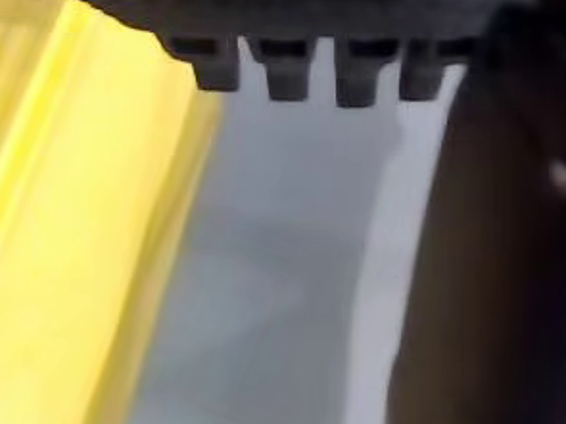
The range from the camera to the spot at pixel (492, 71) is 0.055 meters.
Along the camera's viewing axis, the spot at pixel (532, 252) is 0.048 meters out.
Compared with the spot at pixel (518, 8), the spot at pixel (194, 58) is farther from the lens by 0.050 meters.
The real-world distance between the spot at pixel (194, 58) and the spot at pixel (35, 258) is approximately 0.189 meters.
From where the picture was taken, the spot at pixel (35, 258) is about 0.262 meters away.
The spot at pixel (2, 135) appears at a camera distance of 0.225 meters.
